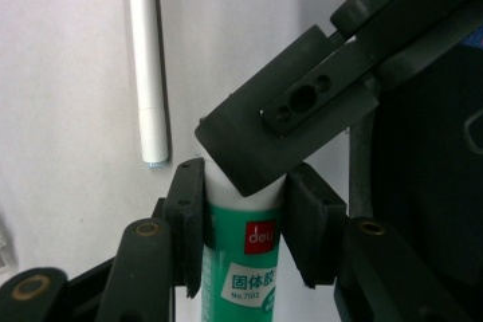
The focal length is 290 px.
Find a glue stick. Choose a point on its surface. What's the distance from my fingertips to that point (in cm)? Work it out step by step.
Where the fingertips would meet: at (242, 180), depth ≈ 11.4 cm
Glue stick: at (242, 248), depth ≈ 8.5 cm
Ahead = object depth - fingertip depth = 8.5 - 11.4 = -2.9 cm
Right of the fingertips ≈ -0.2 cm
Down from the fingertips ≈ 1.8 cm
Distance = √(ahead² + right² + down²) = √((-2.9)² + (-0.2)² + 1.8²) = 3.4 cm
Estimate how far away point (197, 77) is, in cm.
15.6
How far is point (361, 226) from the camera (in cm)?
7.0
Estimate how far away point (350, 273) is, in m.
0.067
